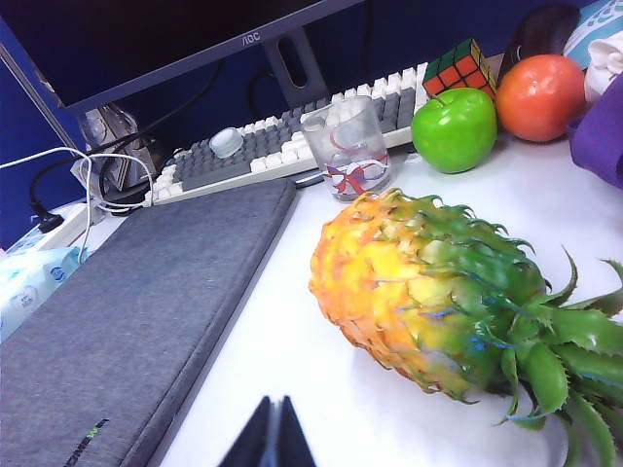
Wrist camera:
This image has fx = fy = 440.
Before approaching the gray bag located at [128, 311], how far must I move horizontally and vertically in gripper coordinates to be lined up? 0.177 m to the left / 0.205 m down
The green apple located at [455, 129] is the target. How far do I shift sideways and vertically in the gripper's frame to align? 0.128 m to the right / 0.050 m down
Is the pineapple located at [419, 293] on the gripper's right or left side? right
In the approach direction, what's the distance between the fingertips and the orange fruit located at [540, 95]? 0.328 m
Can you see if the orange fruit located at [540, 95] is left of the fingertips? no
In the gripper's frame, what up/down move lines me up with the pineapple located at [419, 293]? 0.050 m down
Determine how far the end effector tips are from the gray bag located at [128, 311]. 0.373 m
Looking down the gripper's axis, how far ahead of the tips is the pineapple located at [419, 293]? 0.099 m
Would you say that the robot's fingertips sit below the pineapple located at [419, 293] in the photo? yes
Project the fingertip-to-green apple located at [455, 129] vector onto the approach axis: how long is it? 0.335 m
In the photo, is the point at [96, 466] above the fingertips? no
